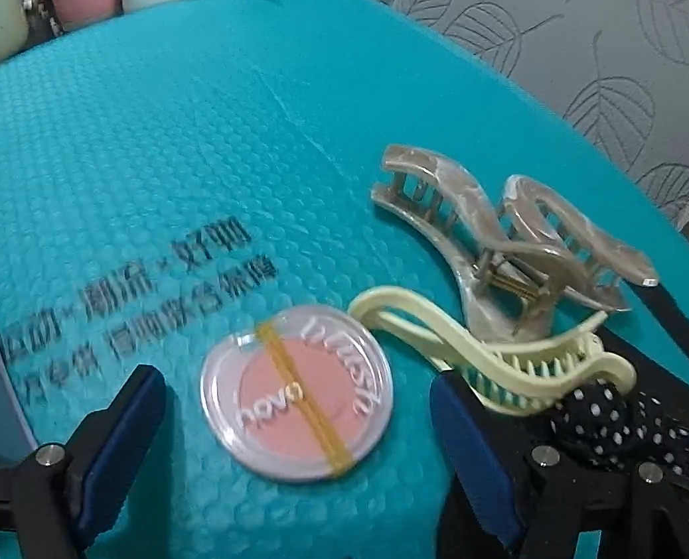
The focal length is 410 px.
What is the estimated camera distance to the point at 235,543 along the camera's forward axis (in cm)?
9.2

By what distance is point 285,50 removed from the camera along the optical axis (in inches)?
9.08

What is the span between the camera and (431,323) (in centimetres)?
12.1

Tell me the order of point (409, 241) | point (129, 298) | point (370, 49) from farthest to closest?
1. point (370, 49)
2. point (409, 241)
3. point (129, 298)

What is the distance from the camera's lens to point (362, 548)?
0.097m

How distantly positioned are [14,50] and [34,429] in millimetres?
321

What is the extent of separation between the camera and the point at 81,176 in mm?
152

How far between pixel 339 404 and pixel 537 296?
0.074 m

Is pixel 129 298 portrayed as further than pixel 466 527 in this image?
Yes

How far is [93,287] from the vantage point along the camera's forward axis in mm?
126

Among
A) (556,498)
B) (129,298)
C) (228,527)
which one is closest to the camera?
(556,498)

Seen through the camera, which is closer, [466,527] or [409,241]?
[466,527]

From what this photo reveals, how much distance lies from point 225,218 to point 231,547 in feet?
0.384

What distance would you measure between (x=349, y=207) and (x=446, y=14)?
312mm

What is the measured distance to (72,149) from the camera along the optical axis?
0.524 ft

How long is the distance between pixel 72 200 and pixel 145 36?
0.158 metres

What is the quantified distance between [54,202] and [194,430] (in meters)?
0.118

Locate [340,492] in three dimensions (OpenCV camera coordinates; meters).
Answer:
(0.000, 0.061, 0.106)

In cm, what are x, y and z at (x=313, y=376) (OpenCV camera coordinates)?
(-0.8, 2.8, 11.3)

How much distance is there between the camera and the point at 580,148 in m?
0.221

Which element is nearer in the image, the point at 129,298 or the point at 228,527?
the point at 228,527

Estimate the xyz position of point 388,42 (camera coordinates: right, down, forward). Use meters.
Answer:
(0.036, -0.169, 0.256)

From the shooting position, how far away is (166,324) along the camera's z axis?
0.408 feet
